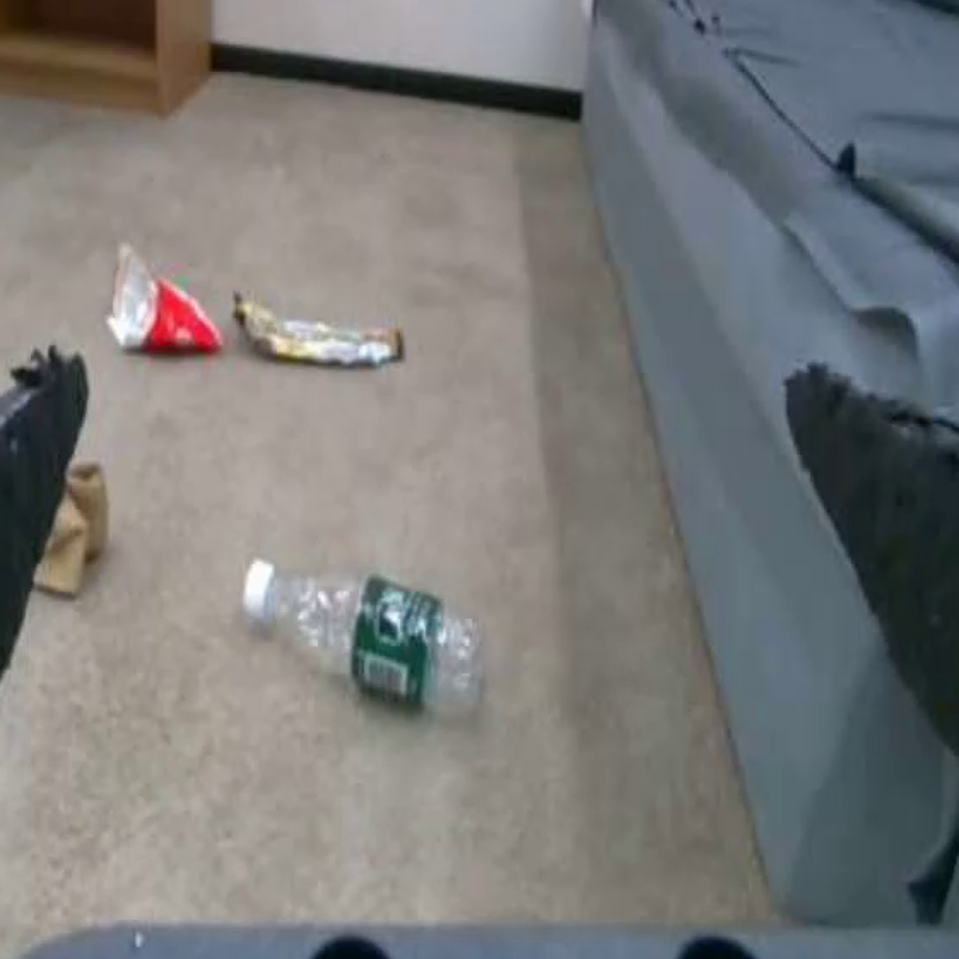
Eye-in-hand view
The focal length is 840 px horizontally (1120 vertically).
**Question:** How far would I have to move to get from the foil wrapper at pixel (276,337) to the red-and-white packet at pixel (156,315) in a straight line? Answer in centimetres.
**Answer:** 13.4 cm

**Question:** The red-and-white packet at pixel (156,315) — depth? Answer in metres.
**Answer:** 0.921 m

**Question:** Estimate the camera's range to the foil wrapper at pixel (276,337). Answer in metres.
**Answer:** 0.951 m

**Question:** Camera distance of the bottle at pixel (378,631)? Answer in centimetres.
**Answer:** 57.8 cm

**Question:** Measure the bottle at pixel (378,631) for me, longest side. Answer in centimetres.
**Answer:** 17.9 cm

